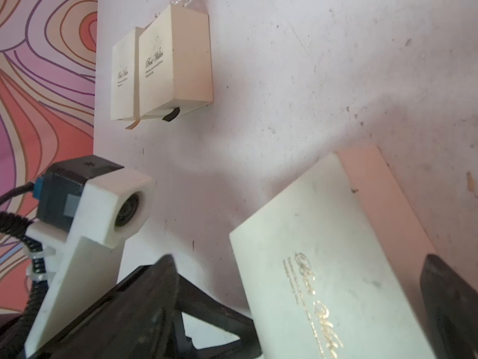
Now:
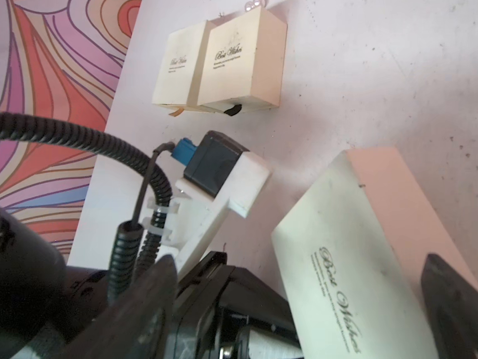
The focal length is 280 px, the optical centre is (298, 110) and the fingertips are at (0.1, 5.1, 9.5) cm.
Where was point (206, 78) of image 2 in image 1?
[142, 88]
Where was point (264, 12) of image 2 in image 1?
[175, 10]
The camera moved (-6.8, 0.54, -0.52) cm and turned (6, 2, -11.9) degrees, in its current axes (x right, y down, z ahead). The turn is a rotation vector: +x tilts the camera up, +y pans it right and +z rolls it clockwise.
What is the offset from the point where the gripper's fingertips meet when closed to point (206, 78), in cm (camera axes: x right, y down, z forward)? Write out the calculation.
Same point in image 1: (142, 88)
Lens distortion: small
With the camera's turn undone = (142, 88) rotated by (-6, -2, 11.9) degrees = (135, 84)
Parallax in x = 135 - 206 = -71 px
Pixels from centre = 135 - 298 = -163 px
Depth = (focal length × move right - pixels from centre × move ahead) / parallax = (280 × (-6.8) - (-163) × (-0.52)) / (-71) = (-1904 - 84.76) / (-71) = -1988.76 / (-71) = 28.0 cm
Right of the camera ≈ -9.1 cm
Down from the camera ≈ -3.0 cm
From the fingertips = (right, down, depth) - fingertips = (-9.1, -3.0, 28.0) - (0.1, 5.1, 9.5) = (-9.2, -8.1, 18.5) cm
Between the fingers? no
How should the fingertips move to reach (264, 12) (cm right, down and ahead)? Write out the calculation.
Same point in image 1: (175, 10)
Lens distortion: small
With the camera's turn undone = (175, 10) rotated by (-6, -2, 11.9) degrees = (188, 17)
Parallax in x = 188 - 264 = -76 px
Pixels from centre = 188 - 298 = -110 px
Depth = (focal length × move right - pixels from centre × move ahead) / parallax = (280 × (-6.8) - (-110) × (-0.52)) / (-76) = (-1904 - 57.2) / (-76) = -1961.2 / (-76) = 25.8 cm
Right of the camera ≈ -3.2 cm
Down from the camera ≈ -8.4 cm
From the fingertips = (right, down, depth) - fingertips = (-3.2, -8.4, 25.8) - (0.1, 5.1, 9.5) = (-3.3, -13.5, 16.3) cm
Between the fingers? no
